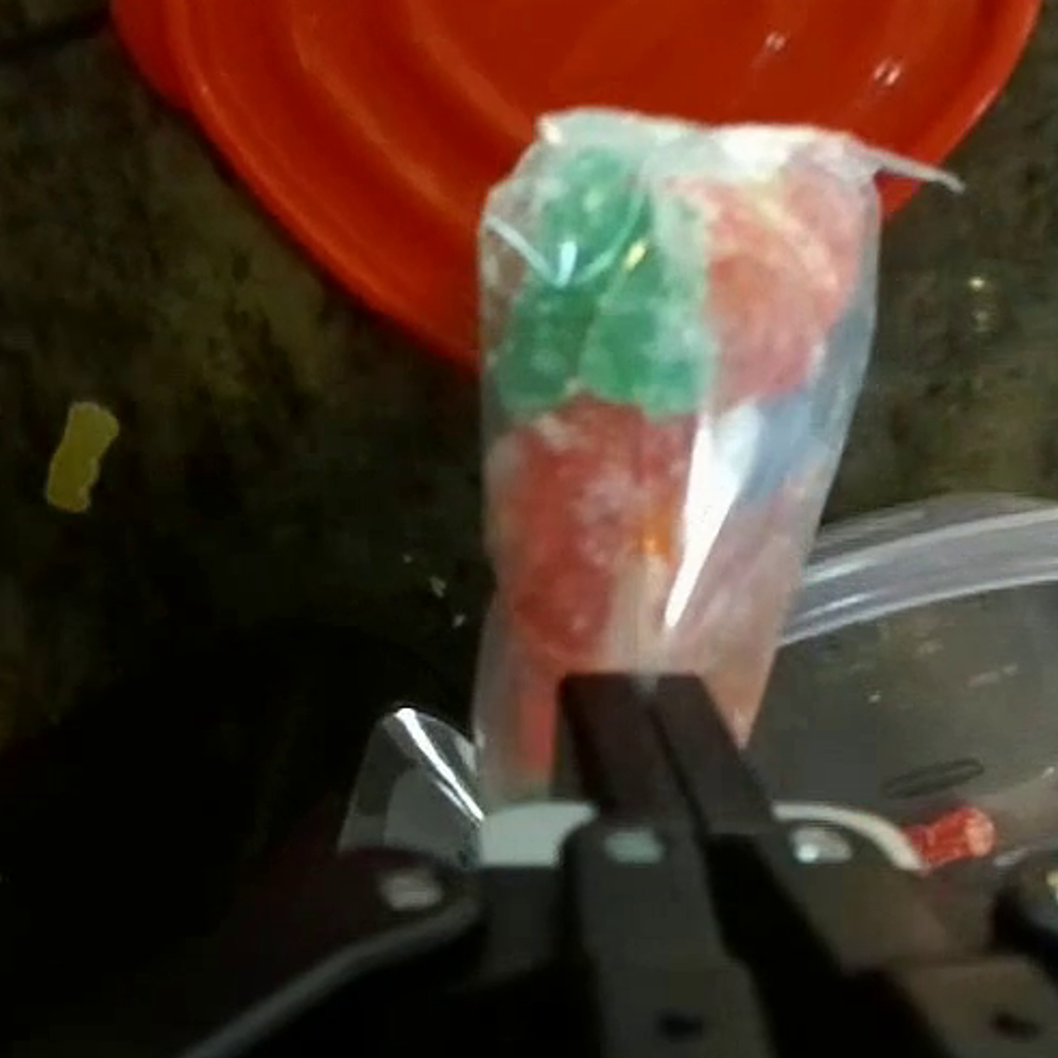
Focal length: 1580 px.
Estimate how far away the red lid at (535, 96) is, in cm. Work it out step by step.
Real span ≈ 17.0 cm
Edges: (167, 96), (994, 96)
Span in pixels = 994 - 167 = 827 px
Distance = focal length × real span / span in pixels = 1580 × 17.0 / 827 = 32.5 cm
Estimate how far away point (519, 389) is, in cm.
17.2
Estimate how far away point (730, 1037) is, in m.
0.095
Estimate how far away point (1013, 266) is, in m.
0.343
